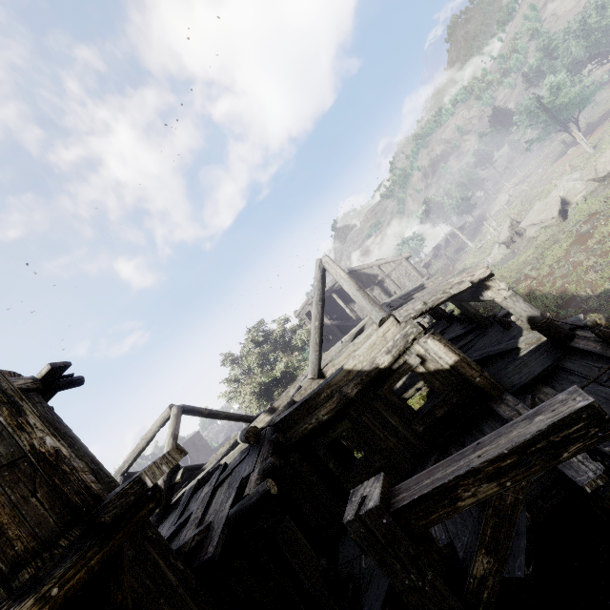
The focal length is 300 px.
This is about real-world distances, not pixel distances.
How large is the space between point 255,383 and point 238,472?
15496 millimetres

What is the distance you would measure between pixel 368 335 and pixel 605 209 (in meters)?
12.9

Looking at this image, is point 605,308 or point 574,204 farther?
point 574,204

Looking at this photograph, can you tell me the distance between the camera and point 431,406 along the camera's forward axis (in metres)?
7.36

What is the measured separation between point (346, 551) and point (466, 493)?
6994 mm

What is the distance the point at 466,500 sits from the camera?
1695mm

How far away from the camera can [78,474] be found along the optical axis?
8.20 ft

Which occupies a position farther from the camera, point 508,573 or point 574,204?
point 574,204

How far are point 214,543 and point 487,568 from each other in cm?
532

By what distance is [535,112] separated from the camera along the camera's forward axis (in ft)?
139

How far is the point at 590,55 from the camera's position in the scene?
5844 cm

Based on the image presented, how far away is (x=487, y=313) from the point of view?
17.0 meters

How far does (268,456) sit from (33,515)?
558 centimetres

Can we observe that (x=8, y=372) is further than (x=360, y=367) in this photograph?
No

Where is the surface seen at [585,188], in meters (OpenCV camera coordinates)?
(19.73, -8.21, 21.44)

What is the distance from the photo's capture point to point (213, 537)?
5.66m

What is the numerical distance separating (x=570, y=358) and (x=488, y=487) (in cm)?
698

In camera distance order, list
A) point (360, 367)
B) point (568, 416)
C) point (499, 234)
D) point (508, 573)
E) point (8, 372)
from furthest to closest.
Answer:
point (499, 234)
point (360, 367)
point (8, 372)
point (508, 573)
point (568, 416)

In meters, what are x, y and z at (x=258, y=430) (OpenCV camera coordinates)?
(-1.18, 3.21, 7.80)

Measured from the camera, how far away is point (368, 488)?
202 centimetres

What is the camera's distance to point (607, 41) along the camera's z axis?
181ft

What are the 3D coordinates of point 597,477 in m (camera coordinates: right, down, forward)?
(4.08, 2.40, 4.26)

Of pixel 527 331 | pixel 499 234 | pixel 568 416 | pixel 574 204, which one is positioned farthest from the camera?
pixel 499 234
